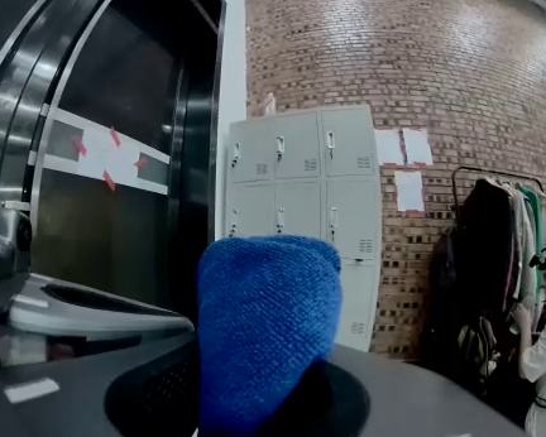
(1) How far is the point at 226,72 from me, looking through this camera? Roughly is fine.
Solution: 1.27 metres
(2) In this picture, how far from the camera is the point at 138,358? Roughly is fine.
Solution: 0.05 metres
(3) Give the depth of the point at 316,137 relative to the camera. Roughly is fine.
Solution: 1.09 metres
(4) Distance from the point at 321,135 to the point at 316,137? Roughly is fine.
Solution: 0.03 metres
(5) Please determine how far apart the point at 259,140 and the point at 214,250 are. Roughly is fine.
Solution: 1.19 metres
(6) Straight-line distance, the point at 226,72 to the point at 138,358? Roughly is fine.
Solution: 1.72 metres
